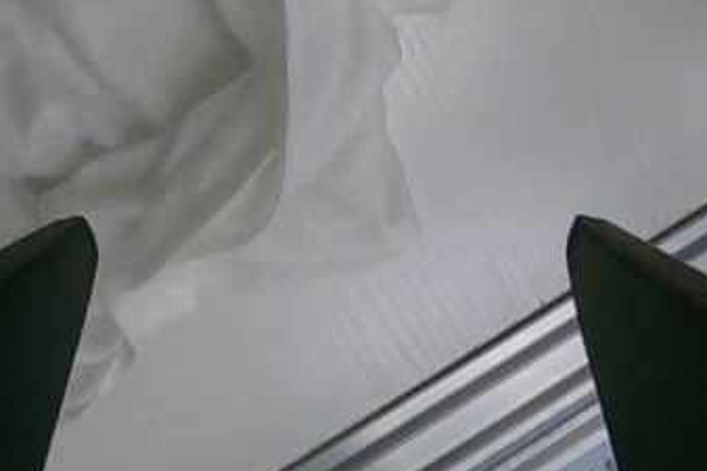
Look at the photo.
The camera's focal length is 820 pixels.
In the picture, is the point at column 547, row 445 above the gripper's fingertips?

no

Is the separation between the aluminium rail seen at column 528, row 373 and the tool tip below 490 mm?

yes

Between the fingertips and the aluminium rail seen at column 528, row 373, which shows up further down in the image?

the aluminium rail seen at column 528, row 373

